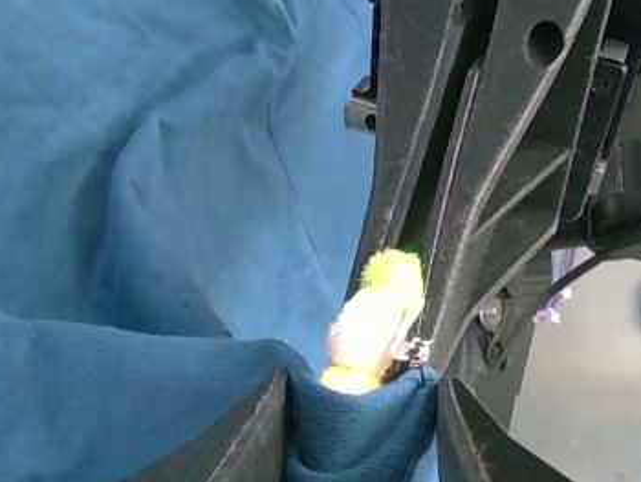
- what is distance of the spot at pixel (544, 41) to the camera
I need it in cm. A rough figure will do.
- Maybe 15 centimeters.
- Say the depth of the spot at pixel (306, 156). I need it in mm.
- About 363 millimeters.
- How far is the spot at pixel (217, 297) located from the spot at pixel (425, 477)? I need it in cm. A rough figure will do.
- Best guess: 18 centimeters.
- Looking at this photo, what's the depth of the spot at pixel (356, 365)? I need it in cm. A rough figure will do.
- 13 centimeters, roughly.
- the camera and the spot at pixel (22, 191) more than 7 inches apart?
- Yes
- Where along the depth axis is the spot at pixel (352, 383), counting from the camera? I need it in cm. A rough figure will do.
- It's about 13 centimeters away.
